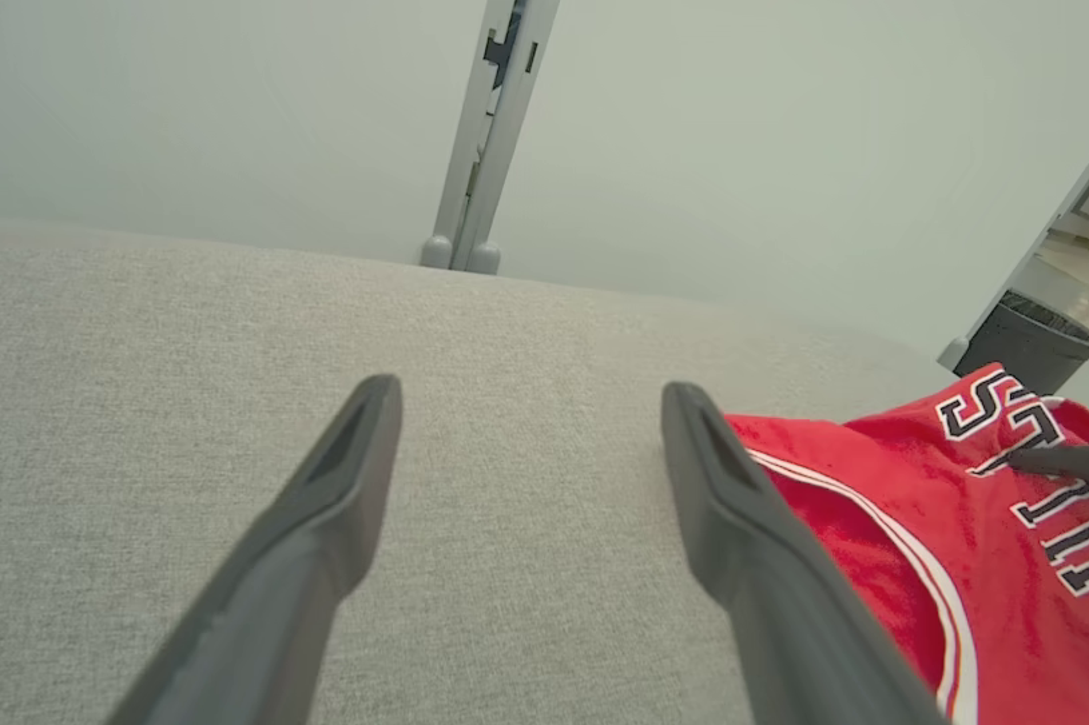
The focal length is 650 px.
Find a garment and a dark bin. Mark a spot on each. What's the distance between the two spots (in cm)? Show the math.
Garment: at (1012, 569), depth ≈ 30.7 cm
Dark bin: at (1029, 338), depth ≈ 121.2 cm
Gap in the image plane ≈ 75.8 cm
Depth gap = 121.2 − 30.7 = 90.5 cm
Total distance = √(gap in the image plane² + depth gap²) = √(75.8² + 90.5²) = 118.1 cm
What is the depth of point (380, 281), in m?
0.46
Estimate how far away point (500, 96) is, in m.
0.80
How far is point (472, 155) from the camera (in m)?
0.83
